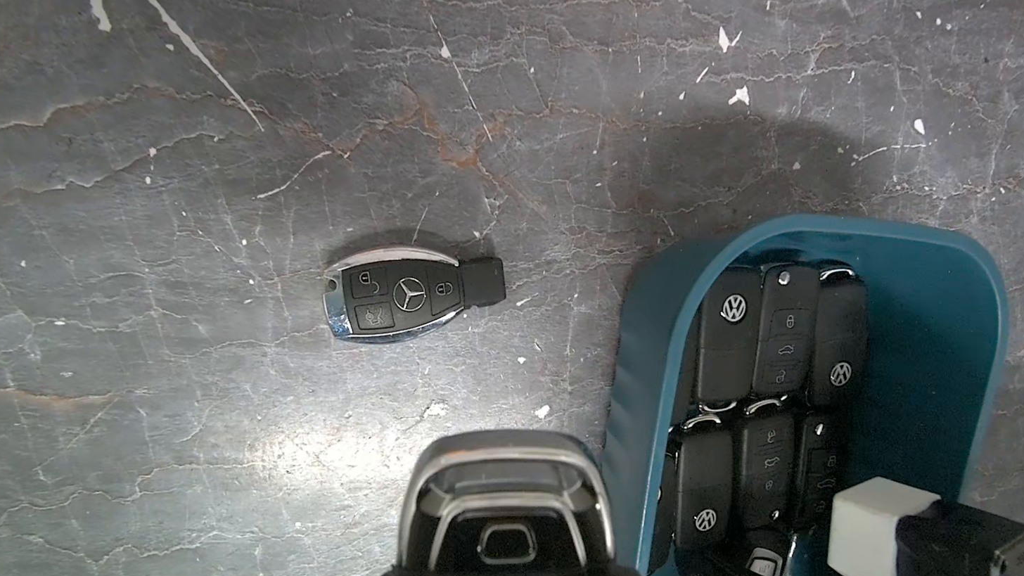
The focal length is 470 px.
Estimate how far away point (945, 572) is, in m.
0.148
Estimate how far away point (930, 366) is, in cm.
22.7
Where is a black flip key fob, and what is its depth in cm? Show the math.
Pixel: (765, 432)
Edges: (763, 400), (764, 525)
Size in the image = √((764 − 763)² + (525 − 400)²) = 125 px
Actual size ≈ 6.6 cm
Distance from the camera = focal length × actual size ÷ size in the image = 470 × 6.6 ÷ 125 = 24.8 cm
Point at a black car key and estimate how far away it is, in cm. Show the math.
Pixel: (788, 279)
Edges: (779, 394), (793, 263)
Size in the image = √((793 − 779)² + (394 − 263)²) = 132 px
Actual size ≈ 6.2 cm
Distance from the camera = focal length × actual size ÷ size in the image = 470 × 6.2 ÷ 132 = 22.1 cm
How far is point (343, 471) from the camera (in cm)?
21.5
